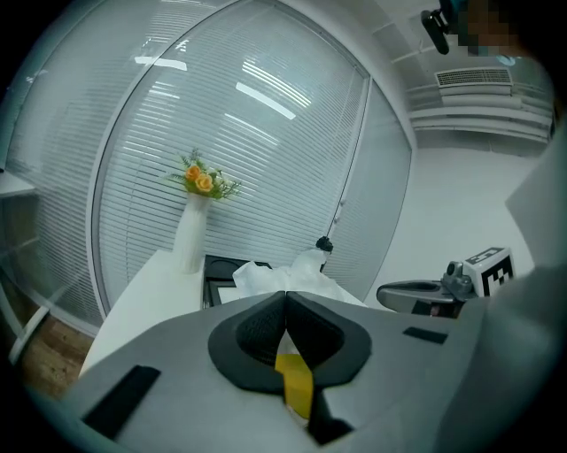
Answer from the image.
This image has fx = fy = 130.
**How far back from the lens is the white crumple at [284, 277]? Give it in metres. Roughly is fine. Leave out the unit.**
0.12

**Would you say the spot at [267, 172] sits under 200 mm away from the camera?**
No.

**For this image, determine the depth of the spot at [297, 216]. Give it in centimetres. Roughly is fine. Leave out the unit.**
63

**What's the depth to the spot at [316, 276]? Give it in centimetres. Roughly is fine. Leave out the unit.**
12

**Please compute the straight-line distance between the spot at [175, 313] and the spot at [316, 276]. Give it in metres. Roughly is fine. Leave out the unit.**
0.29

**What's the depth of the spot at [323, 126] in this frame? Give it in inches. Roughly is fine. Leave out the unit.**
23

